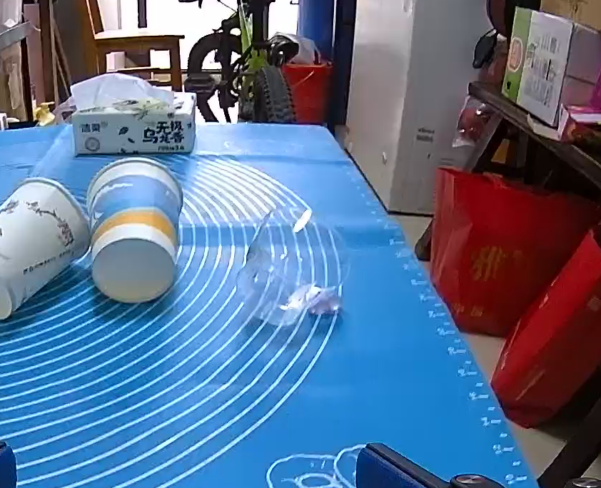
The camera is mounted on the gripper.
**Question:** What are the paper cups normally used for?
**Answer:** Holding drinks

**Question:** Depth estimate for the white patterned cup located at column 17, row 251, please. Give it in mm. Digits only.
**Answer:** 275

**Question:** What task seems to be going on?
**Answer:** Probably picking up or sorting tabletop items

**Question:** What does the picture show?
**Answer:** Two paper cups, a clear plastic item and a tissue box sit on a blue mat with white curved lines, with red bags and household clutter around it.

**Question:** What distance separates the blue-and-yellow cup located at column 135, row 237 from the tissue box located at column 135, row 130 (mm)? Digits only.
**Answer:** 289

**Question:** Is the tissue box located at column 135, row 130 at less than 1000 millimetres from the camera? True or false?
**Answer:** true

